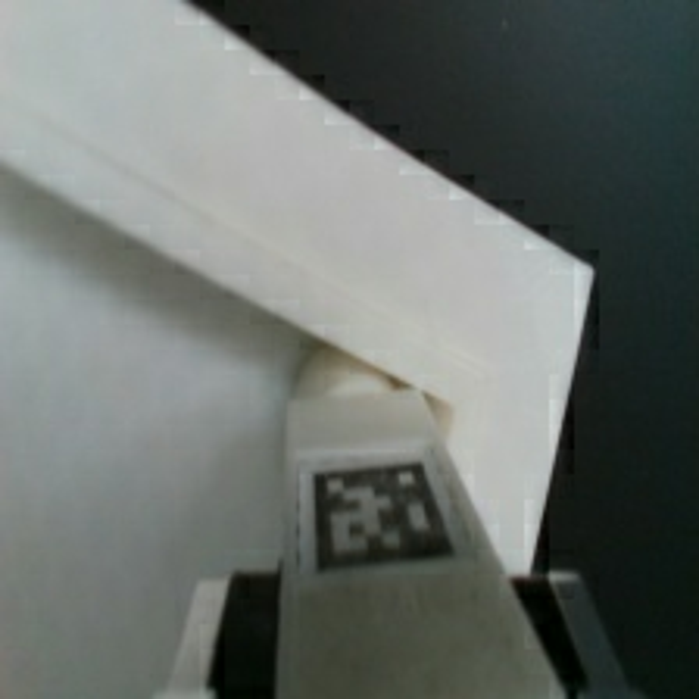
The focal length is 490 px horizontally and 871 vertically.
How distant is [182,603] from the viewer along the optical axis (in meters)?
0.141

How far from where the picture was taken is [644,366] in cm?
15.1

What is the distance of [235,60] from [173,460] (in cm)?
6.4

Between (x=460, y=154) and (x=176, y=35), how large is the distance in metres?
0.075

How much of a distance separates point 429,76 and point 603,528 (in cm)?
9.6

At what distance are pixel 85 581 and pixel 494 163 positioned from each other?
0.132m

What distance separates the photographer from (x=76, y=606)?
0.455 feet

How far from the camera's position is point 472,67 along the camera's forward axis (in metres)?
0.135

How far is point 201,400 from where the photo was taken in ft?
0.445

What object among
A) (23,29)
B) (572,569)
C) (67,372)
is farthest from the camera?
(572,569)

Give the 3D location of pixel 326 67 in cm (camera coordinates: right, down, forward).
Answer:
(-0.8, -4.1, 13.0)

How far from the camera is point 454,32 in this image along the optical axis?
0.437 ft

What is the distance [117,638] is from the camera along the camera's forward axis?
141 mm

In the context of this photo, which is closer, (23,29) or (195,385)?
(23,29)

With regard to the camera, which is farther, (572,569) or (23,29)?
(572,569)

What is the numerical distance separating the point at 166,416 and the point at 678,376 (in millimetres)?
152

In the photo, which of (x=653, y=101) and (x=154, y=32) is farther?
(x=653, y=101)

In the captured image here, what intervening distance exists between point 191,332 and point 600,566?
0.430 feet

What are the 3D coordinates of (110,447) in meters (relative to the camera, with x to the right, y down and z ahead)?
(-0.066, 0.016, 0.135)

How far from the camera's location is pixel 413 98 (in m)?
0.134

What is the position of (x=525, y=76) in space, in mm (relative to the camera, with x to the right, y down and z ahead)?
(47, -42, 137)

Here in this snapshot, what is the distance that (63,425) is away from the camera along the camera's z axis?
0.132 m

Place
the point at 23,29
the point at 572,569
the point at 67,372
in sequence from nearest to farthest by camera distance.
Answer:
the point at 23,29 < the point at 67,372 < the point at 572,569
